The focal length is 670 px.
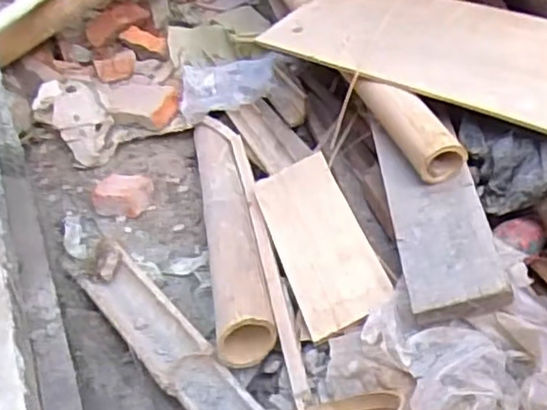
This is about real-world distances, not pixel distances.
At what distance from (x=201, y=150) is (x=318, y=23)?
331 mm

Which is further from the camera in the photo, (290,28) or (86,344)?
(290,28)

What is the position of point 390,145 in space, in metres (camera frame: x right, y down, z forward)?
(0.154, -0.078, 0.879)

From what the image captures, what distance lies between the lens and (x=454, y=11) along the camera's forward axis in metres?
0.997

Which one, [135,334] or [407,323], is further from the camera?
[135,334]

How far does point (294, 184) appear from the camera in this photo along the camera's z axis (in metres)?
1.019

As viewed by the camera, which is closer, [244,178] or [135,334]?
[135,334]

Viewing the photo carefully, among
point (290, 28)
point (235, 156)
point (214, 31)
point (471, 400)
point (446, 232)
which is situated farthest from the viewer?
point (214, 31)

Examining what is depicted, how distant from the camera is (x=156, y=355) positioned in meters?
0.872

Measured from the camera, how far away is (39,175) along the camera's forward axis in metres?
1.338

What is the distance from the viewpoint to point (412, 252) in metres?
0.784

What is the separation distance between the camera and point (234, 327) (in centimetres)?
79.3

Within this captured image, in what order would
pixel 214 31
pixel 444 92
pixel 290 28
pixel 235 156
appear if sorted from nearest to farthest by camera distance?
pixel 444 92 → pixel 290 28 → pixel 235 156 → pixel 214 31

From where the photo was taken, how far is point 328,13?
1054 millimetres

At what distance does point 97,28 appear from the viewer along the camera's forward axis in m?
1.497

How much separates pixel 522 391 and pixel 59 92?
1.087 metres

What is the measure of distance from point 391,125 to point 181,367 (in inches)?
15.86

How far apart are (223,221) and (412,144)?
0.980 ft

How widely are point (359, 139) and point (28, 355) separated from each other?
531mm

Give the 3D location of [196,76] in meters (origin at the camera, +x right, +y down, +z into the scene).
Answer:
(-0.146, -0.248, 1.315)

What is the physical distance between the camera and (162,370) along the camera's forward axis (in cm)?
83.8

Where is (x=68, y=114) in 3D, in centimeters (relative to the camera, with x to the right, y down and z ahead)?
(-39.0, -17.4, 134.5)

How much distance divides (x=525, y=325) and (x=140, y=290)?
1.696 ft
